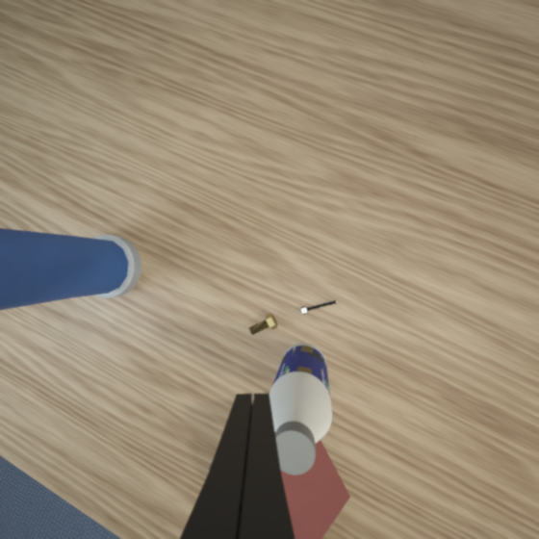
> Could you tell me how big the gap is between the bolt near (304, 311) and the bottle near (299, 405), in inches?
1.5 in
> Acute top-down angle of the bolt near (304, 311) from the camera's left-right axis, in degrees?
16°
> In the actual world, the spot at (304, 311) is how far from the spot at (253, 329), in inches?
2.8 in
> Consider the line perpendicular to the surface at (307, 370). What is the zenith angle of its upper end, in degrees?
90°
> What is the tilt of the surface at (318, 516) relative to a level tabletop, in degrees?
45°
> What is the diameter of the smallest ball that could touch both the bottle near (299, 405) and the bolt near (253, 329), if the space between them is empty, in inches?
1.2 in
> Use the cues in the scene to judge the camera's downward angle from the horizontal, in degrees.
81°
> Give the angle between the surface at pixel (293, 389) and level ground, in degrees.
67°
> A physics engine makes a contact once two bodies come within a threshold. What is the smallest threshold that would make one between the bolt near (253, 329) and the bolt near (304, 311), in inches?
1.4 in
